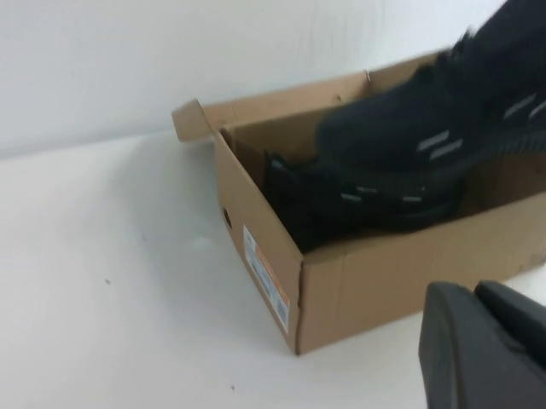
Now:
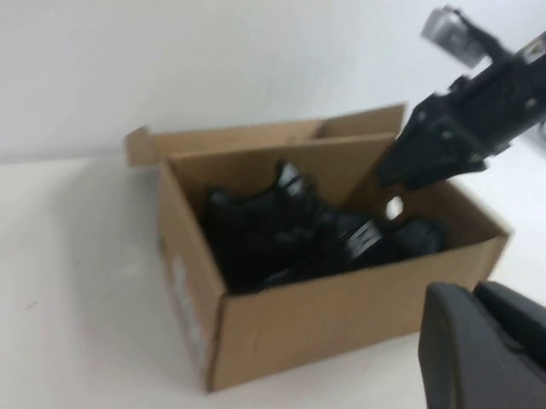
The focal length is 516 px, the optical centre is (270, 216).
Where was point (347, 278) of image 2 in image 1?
[424, 232]
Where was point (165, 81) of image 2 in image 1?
[206, 51]
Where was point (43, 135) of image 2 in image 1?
[93, 119]
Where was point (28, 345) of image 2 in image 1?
[113, 324]
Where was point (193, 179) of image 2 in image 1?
[250, 147]
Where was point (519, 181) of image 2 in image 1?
out of view
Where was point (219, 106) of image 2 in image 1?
[262, 71]
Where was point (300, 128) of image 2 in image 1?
[346, 83]
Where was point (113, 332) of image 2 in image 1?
[190, 306]
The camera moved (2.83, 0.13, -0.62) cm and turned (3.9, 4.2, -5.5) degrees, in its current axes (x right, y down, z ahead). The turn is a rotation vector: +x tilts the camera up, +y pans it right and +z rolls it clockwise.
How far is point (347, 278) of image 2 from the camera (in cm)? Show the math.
Same point in image 1: (424, 232)
Lens distortion: small
With the camera's turn undone = (424, 232) rotated by (-3.9, -4.2, 5.5) degrees = (380, 279)
Shift in x = 380 − 347 = 33 px
Pixels from centre = 380 − 270 = 110 px
Depth = (focal length × move right − pixels from centre × move ahead) / shift = (516 × 2.83 − 110 × (-0.62)) / 33 = (1460.28 − (-68.2)) / 33 = 1528.48 / 33 = 46.3 cm
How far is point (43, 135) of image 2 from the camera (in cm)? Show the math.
Same point in image 1: (93, 119)
Lens distortion: small
With the camera's turn undone = (93, 119) rotated by (-3.9, -4.2, 5.5) degrees = (61, 134)
Shift in x = 61 − 43 = 18 px
Pixels from centre = 61 − 270 = -209 px
Depth = (focal length × move right − pixels from centre × move ahead) / shift = (516 × 2.83 − (-209) × (-0.62)) / 18 = (1460.28 − 129.58) / 18 = 1330.7 / 18 = 73.9 cm
